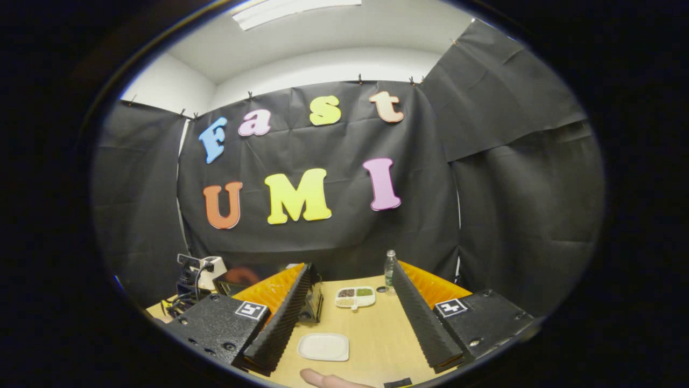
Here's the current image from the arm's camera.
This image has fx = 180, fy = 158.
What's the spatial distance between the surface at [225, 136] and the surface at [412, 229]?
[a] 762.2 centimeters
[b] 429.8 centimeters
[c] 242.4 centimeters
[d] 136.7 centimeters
[d] 136.7 centimeters
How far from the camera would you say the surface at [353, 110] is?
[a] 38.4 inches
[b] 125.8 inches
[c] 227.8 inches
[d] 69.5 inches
[a] 38.4 inches
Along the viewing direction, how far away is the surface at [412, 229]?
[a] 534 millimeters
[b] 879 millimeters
[b] 879 millimeters
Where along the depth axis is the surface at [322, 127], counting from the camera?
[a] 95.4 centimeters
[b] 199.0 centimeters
[a] 95.4 centimeters
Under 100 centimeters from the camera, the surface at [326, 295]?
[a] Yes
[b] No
[a] Yes
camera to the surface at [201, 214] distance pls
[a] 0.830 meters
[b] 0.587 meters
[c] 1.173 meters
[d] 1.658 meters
[a] 0.830 meters
